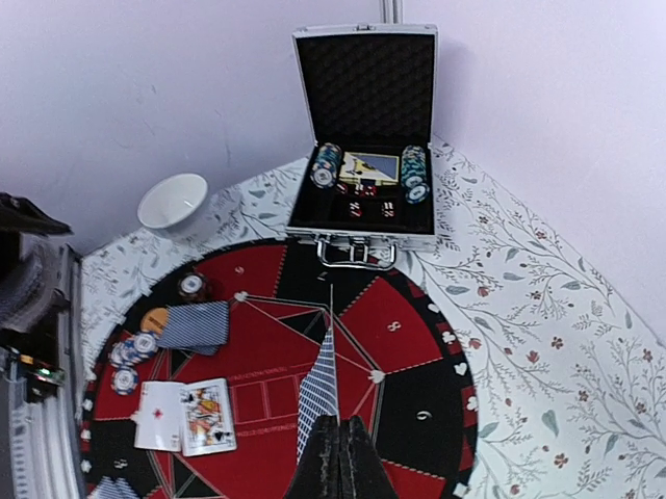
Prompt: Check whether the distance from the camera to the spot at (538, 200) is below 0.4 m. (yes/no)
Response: no

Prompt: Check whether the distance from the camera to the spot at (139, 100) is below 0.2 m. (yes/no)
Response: no

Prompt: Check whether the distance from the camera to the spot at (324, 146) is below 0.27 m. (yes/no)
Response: no

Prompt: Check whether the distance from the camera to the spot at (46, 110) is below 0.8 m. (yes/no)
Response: yes

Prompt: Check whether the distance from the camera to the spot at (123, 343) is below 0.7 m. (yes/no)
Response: yes

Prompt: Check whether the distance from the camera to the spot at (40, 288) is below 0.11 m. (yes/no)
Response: no

